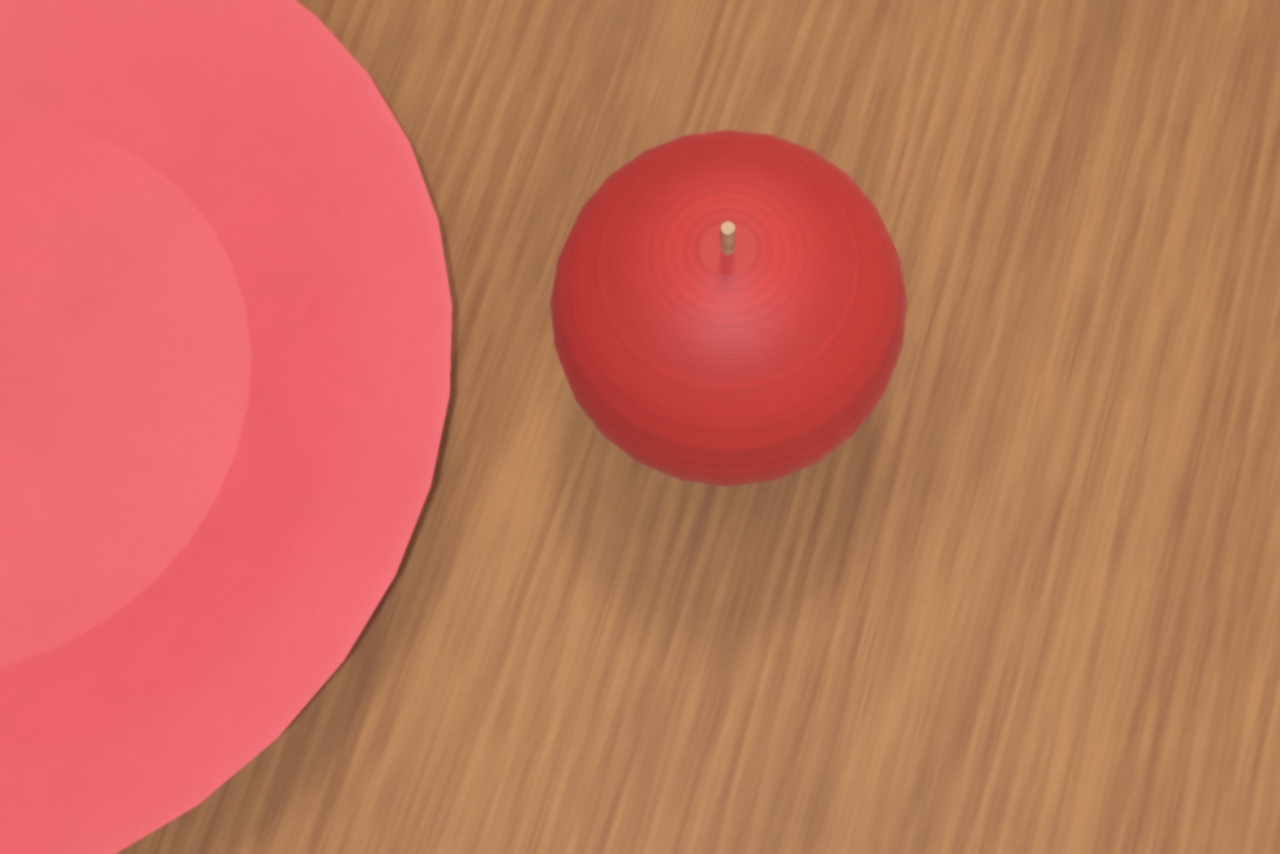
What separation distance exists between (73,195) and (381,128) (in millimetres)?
80

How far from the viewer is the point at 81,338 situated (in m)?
0.355

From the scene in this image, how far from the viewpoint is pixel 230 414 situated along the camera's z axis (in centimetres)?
34.8

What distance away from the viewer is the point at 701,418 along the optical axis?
0.289 metres

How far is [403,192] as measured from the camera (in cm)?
34.3

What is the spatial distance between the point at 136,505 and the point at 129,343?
3.9 centimetres

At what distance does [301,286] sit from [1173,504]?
202 mm

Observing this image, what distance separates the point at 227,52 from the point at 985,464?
20.1 cm

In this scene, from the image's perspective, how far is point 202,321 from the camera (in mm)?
355

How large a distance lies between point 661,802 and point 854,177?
0.151 m

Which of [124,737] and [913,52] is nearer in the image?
[124,737]

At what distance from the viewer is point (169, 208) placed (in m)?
0.363

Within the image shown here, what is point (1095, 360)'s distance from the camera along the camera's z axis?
34.5 cm

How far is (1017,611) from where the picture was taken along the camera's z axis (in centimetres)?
33.1

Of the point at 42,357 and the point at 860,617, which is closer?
the point at 860,617

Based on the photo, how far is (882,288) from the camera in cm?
29.5

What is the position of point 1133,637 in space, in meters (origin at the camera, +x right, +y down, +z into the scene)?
(0.107, 0.045, 0.328)

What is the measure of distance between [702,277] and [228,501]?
127mm

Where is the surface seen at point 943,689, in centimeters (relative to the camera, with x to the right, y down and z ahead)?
(6.5, 5.7, 32.8)

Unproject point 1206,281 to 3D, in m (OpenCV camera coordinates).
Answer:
(0.130, -0.033, 0.348)
